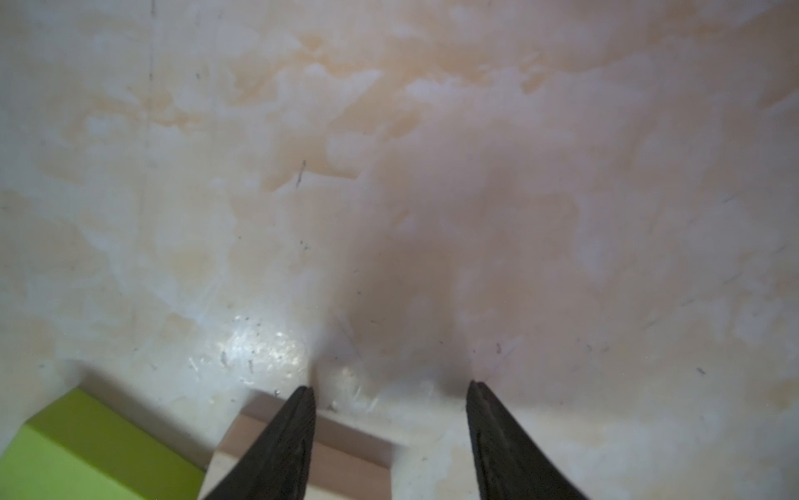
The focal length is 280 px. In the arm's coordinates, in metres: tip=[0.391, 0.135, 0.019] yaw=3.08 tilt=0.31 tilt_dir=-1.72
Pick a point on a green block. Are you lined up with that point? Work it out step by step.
Green block: pixel (76, 453)
Going straight down, the gripper lands at: (391, 389)
Gap right in the image ≈ -0.097 m
Gap up in the image ≈ -0.009 m
Image right, in the arm's axes = (cos(yaw), sin(yaw)) = (cos(3.08), sin(3.08)) = (-0.998, 0.062)
Image up, in the arm's axes = (-sin(yaw), cos(yaw)) = (-0.062, -0.998)
Move = gap right × image right + gap up × image up = -0.097 × (-0.998, 0.062) + (-0.009) × (-0.062, -0.998) = (0.097, 0.003) m
Goal = tip + move = (0.391, 0.135) + (0.097, 0.003) = (0.488, 0.138) m
Distance to move = √(0.097² + 0.003²) = 0.097 m
Lined up (within 0.02 m)? 0.097 ≥ 0.02, so no
